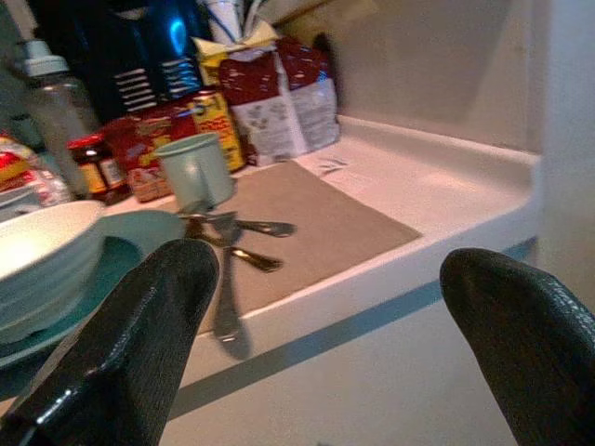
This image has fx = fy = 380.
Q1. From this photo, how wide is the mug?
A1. The mug is approximately 7.4 cm in width.

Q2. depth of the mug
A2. The z-distance from the camera to the mug is 44.5 cm.

